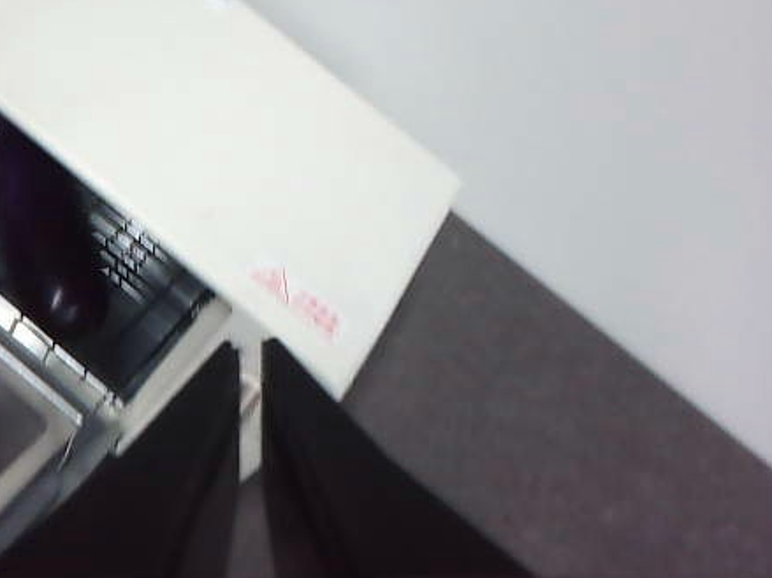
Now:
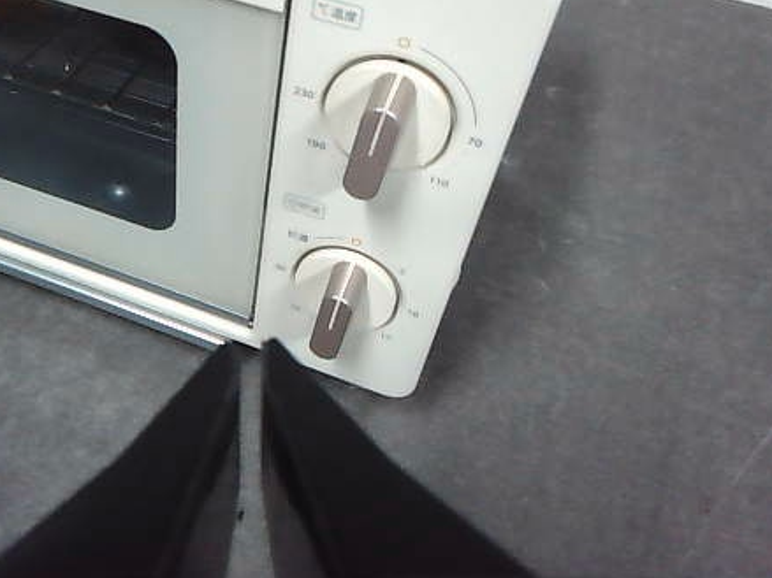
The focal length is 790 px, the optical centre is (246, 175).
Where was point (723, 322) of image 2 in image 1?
hidden
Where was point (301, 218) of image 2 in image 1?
hidden
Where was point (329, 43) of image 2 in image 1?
hidden
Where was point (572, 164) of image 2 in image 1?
[363, 376]
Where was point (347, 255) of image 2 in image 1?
hidden
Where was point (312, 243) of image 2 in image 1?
hidden
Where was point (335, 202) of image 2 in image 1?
hidden
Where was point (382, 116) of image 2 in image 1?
hidden
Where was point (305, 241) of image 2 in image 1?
hidden
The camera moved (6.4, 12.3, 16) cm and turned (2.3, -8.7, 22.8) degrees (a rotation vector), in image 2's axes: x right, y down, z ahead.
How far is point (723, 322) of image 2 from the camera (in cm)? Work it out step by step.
Match in image 1: hidden, so can't triangulate
Estimated depth ≈ 36.4 cm
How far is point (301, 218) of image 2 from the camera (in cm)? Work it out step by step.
Match in image 1: hidden, so can't triangulate
Estimated depth ≈ 25.2 cm
